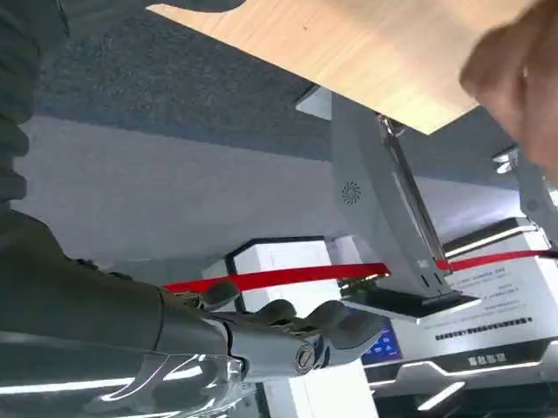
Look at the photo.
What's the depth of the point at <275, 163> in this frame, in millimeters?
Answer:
2228
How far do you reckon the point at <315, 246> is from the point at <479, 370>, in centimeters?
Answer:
437.9
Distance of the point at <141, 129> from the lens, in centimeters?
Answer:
157.7
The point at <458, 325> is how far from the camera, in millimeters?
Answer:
6533
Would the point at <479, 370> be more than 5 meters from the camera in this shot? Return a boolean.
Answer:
True
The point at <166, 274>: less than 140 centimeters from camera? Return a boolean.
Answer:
False
